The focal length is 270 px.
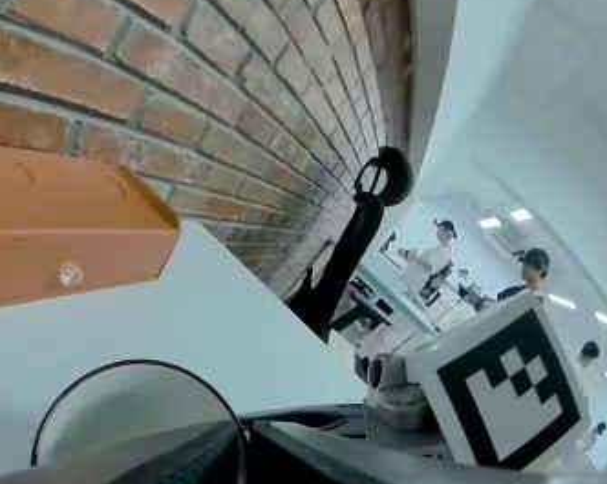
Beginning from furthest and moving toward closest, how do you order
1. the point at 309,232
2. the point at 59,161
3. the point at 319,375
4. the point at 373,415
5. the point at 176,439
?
1. the point at 309,232
2. the point at 319,375
3. the point at 59,161
4. the point at 373,415
5. the point at 176,439

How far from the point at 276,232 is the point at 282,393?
67.5 cm

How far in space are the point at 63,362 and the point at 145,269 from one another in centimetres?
13.2

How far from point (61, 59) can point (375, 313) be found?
1.291 m

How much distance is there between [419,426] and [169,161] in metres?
0.413

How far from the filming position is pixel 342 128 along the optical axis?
2.588 feet

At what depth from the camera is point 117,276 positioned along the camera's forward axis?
221mm

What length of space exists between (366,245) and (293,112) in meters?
0.350

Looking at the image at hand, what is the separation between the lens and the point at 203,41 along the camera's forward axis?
0.295 meters

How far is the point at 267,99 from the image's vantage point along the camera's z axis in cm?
46.4

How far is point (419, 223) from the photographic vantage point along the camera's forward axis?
115.53 inches

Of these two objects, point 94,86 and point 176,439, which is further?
point 94,86

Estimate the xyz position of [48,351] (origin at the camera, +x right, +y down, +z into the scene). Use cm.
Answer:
(-17.5, 7.2, 13.0)

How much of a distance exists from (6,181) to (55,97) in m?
0.104

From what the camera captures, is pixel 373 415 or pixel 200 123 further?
pixel 200 123

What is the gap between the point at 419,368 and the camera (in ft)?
0.307

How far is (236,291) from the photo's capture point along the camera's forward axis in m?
0.387

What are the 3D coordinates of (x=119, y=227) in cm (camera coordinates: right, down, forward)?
(-15.1, -1.7, 20.0)

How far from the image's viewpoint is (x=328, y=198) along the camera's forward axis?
109.4cm

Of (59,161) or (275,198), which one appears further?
(275,198)

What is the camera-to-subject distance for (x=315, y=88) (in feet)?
1.830

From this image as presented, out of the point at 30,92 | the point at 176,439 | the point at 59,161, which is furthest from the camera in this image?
the point at 59,161

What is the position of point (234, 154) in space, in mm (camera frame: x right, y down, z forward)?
(-118, -161, 487)
